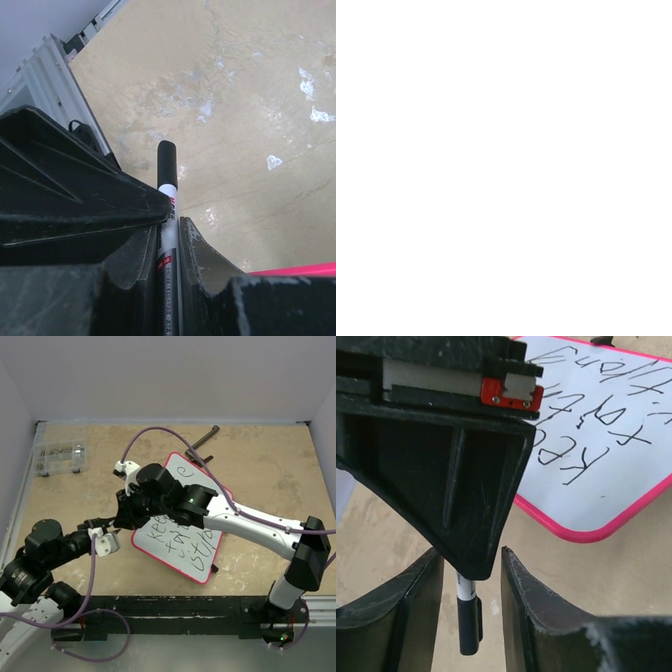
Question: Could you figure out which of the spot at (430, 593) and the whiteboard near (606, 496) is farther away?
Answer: the whiteboard near (606, 496)

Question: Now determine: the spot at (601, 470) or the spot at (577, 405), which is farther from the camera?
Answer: the spot at (577, 405)

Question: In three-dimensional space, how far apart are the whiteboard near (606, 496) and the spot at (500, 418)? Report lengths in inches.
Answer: 5.4 inches

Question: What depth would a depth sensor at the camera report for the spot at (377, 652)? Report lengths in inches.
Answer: 2.2 inches

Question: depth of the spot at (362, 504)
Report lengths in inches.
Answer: 24.7 inches

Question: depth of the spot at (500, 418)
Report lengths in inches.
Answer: 3.8 inches

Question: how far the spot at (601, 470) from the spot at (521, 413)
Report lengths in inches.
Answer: 6.0 inches

